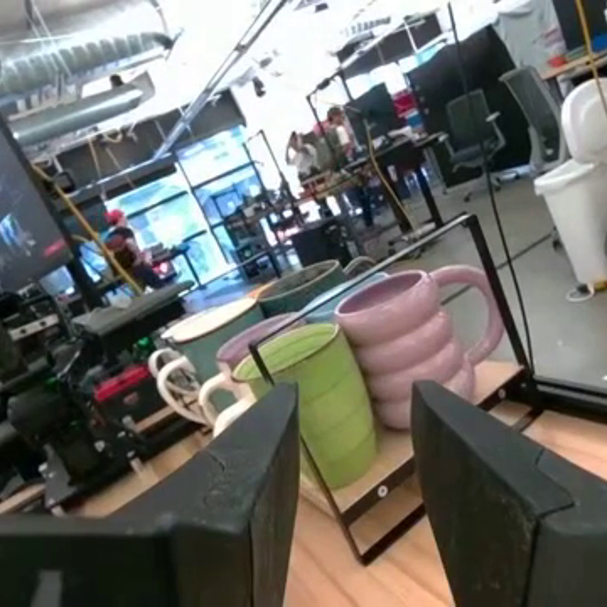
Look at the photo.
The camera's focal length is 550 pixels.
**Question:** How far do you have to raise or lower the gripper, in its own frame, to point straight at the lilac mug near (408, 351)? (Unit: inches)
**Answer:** down: 4.5 in

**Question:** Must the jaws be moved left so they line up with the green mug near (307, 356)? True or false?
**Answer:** true

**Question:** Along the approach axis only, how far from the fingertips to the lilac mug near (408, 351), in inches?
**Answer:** approx. 10.4 in

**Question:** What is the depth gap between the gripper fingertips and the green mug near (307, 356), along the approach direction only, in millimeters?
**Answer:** approx. 234 mm

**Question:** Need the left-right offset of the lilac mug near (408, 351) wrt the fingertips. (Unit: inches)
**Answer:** right: 2.4 in

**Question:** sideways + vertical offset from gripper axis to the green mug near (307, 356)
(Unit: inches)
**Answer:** left: 0.5 in, down: 4.1 in

